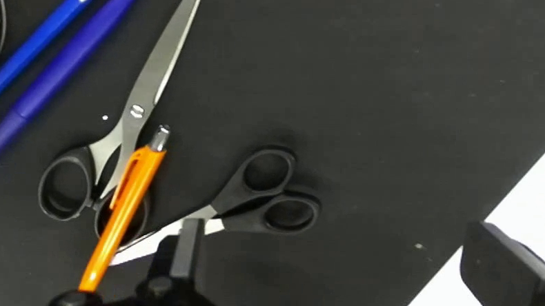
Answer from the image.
distance from camera to the spot at (348, 221)?
[A] 10 inches
[B] 20 inches
[C] 14 inches
A
What's the distance to the spot at (154, 48) from the camera position?
[A] 8 inches
[B] 2 inches
[C] 4 inches
[D] 18 inches
A
Need to know the nearer one: the spot at (484, 255) or the spot at (397, 80).
[A] the spot at (484, 255)
[B] the spot at (397, 80)
A
Looking at this photo, what's the depth of the spot at (141, 76)?
[A] 31 inches
[B] 13 inches
[C] 20 inches
[D] 9 inches
D
Quick one: depth of the spot at (248, 143)?
[A] 9 inches
[B] 63 inches
[C] 18 inches
[D] 33 inches
A
How far from the camera would you say the spot at (518, 180) is?
[A] 9 inches
[B] 19 inches
A
How far does the spot at (484, 255) sit from the spot at (397, 80)?
4 inches
